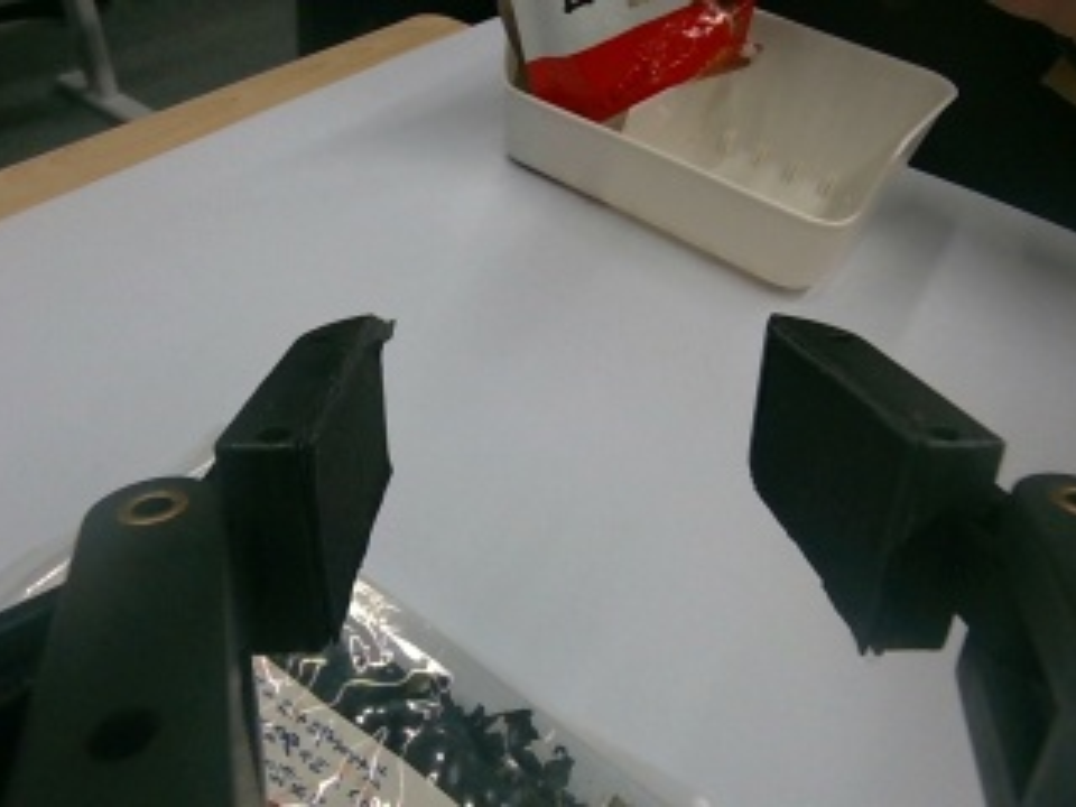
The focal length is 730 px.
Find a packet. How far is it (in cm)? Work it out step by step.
Location: (606, 52)
Endpoints: (519, 60), (738, 60)
Span in the image = 738 − 519 = 219 px
Real span ≈ 13.0 cm
Distance = focal length × real span / span in the image = 730 × 13.0 / 219 = 43.3 cm
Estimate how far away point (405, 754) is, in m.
0.201
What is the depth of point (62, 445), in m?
0.276
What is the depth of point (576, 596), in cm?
26.2
